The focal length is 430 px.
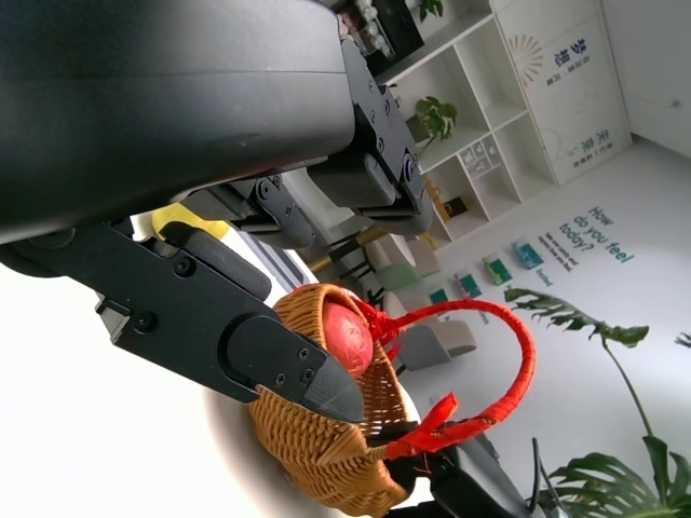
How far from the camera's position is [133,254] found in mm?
82

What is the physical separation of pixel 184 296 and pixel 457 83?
409.6 cm

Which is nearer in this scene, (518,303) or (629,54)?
(518,303)

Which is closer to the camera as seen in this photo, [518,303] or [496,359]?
[518,303]

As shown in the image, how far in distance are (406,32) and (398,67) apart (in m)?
0.26

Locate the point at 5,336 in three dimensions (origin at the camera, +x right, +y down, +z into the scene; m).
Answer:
(-0.165, 0.037, 0.202)

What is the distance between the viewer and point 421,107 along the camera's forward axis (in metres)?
3.82

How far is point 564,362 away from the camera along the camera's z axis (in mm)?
2825

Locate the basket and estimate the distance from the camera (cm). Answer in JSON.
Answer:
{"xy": [314, 454], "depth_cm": 26.6}

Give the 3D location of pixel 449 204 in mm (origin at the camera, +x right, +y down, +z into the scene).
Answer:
(1010, -562, 4404)

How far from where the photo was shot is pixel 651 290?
282.6 cm

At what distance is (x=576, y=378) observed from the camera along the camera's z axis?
2716 mm

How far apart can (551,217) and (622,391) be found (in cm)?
170.4

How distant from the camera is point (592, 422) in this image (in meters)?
2.50

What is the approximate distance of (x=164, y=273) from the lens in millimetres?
87

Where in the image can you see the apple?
(348,336)

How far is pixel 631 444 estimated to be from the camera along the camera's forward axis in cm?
232.9

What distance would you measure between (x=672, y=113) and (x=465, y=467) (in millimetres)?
3894

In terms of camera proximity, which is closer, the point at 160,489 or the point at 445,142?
the point at 160,489
